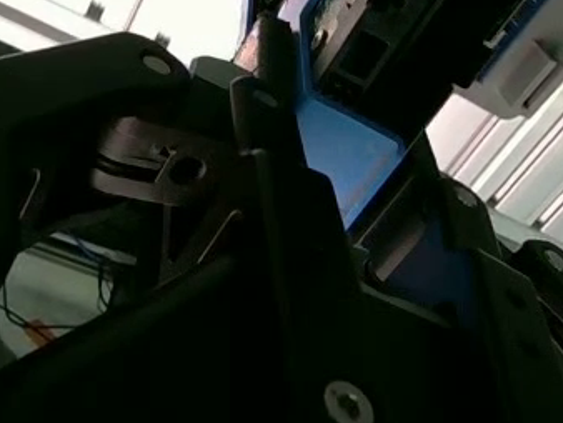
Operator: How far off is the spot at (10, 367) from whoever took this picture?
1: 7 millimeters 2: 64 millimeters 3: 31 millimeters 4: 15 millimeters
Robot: 2: 64 millimeters
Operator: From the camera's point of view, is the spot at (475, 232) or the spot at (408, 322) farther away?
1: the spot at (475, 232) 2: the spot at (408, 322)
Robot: 1: the spot at (475, 232)
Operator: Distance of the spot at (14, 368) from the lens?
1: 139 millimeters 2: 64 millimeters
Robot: 2: 64 millimeters
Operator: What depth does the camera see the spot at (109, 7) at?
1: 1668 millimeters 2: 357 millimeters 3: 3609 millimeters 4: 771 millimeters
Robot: 2: 357 millimeters
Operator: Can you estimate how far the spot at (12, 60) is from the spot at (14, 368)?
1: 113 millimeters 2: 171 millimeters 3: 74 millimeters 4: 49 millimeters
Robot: 4: 49 millimeters
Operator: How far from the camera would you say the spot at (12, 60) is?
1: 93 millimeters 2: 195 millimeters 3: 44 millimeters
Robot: 1: 93 millimeters
